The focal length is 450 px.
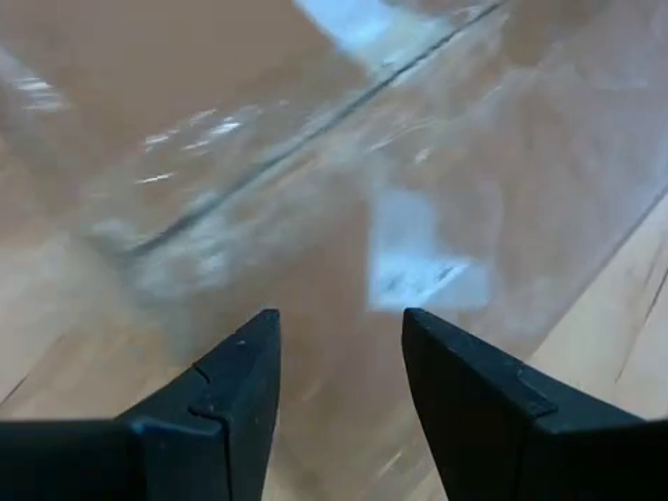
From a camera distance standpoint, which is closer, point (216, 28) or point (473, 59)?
point (216, 28)

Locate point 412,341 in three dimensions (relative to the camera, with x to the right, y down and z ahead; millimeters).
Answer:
(17, 20, 102)

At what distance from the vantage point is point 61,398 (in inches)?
7.70

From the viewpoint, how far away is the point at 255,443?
3.00 inches

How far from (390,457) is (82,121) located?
0.772 ft

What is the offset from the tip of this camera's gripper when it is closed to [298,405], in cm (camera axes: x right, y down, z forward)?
(-2.2, 6.0, 12.1)

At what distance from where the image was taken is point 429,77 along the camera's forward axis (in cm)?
28.9

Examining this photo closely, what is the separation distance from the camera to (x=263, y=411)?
0.269 feet

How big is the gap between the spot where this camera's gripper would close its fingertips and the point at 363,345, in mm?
142

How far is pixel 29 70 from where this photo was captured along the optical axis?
0.211 metres

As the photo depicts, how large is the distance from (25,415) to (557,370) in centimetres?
29.2

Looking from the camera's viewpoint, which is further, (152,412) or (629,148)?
(629,148)

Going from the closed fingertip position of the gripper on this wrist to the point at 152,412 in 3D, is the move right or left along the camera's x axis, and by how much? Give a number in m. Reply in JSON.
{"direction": "left", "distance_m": 0.027}

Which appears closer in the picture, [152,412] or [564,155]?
[152,412]

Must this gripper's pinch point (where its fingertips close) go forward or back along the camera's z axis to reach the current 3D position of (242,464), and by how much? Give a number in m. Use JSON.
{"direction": "back", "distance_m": 0.041}

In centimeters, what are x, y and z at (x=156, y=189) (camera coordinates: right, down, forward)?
(-9.0, -3.1, 22.3)

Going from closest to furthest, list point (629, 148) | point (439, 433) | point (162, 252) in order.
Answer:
1. point (439, 433)
2. point (162, 252)
3. point (629, 148)

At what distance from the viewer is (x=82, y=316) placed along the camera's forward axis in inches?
8.02

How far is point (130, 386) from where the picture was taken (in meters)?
0.206

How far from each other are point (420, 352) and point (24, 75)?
231 millimetres

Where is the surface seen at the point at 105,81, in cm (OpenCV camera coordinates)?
(-11.7, -8.6, 22.2)

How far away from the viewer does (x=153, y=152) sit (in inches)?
8.87

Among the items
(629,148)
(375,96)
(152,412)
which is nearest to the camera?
(152,412)

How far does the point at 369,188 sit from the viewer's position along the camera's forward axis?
0.863 feet

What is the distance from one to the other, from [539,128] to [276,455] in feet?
0.870

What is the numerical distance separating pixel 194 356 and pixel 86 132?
0.404 ft

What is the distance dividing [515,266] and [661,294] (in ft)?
0.403
